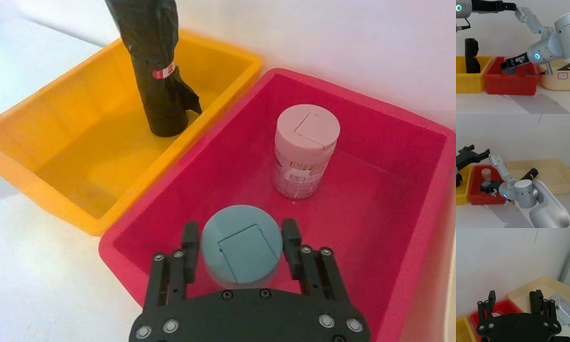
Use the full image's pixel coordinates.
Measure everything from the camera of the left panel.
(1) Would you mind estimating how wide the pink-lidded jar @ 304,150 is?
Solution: 4.8 centimetres
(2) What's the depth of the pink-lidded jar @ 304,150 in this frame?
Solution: 21.4 centimetres
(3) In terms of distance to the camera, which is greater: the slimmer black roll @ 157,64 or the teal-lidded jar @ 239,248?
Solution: The slimmer black roll
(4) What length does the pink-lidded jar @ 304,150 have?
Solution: 8.9 centimetres
